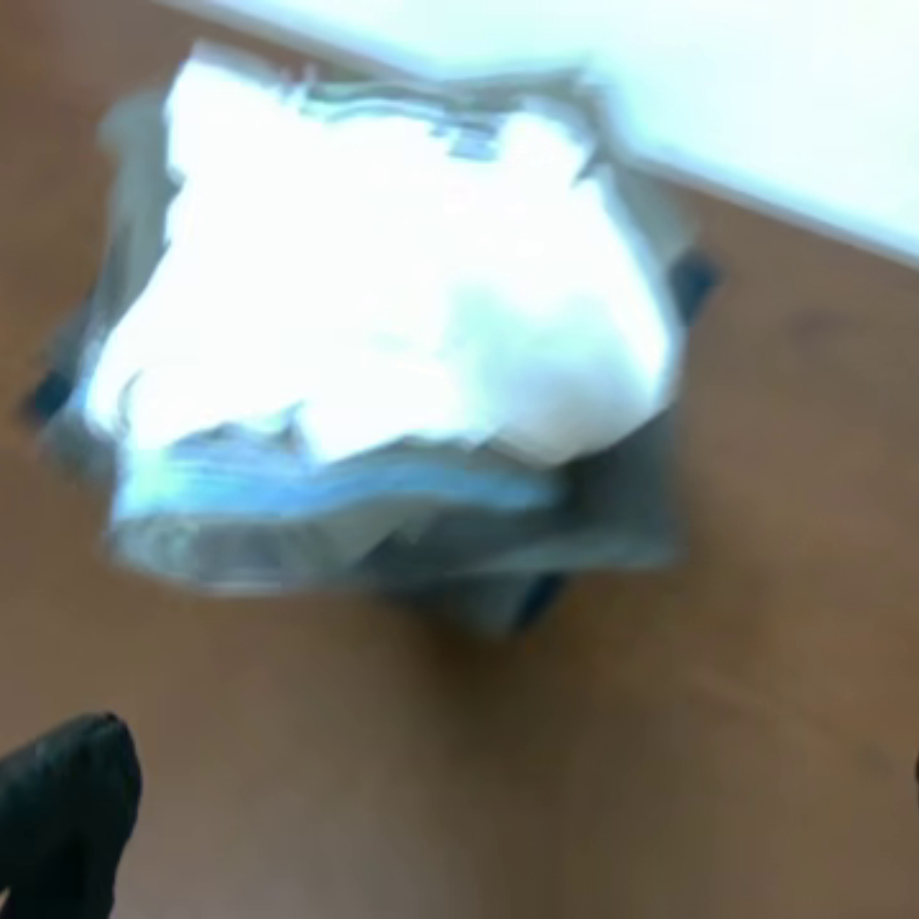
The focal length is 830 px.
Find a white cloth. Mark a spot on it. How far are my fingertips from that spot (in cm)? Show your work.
Where the fingertips would meet: at (523, 753), depth: about 9.5 cm
White cloth: at (404, 292), depth: about 35.6 cm
Ahead = object depth - fingertip depth = 35.6 - 9.5 = 26.1 cm
Right of the fingertips: about -5.3 cm
Down from the fingertips: about -10.6 cm
Distance = sqrt(ahead^2 + right^2 + down^2) = sqrt(26.1^2 + (-5.3)^2 + (-10.6)^2) = 28.7 cm
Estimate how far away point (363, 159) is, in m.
0.378
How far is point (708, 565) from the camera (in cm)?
43.6
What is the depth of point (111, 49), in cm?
55.2
